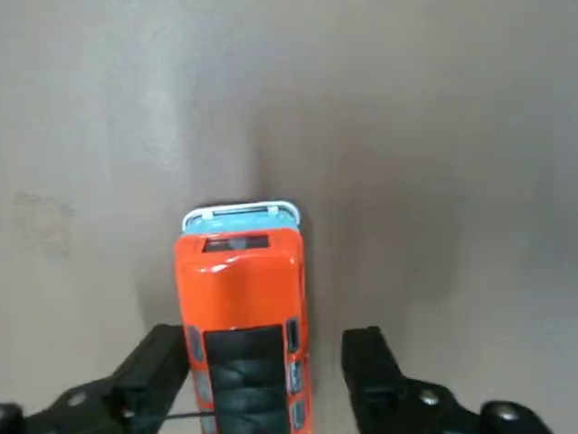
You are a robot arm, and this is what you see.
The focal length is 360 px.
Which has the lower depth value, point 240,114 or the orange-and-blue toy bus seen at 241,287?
orange-and-blue toy bus seen at 241,287
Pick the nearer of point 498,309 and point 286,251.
point 286,251
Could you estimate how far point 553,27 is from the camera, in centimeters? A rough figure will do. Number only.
16
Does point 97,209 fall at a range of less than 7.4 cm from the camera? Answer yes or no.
No.
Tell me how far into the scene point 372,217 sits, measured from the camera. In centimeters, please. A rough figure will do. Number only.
17
